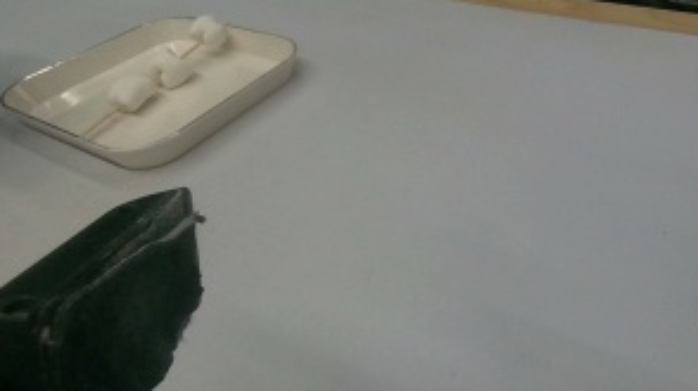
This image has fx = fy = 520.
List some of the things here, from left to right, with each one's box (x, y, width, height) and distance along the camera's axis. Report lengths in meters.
white rectangular tray: [0, 19, 297, 149]; 0.352 m
wooden skewer: [81, 14, 147, 123]; 0.333 m
white marshmallow: [109, 73, 48, 41]; 0.330 m
white marshmallow: [145, 47, 33, 34]; 0.377 m
white marshmallow: [159, 59, 36, 31]; 0.357 m
white marshmallow: [190, 14, 38, 36]; 0.398 m

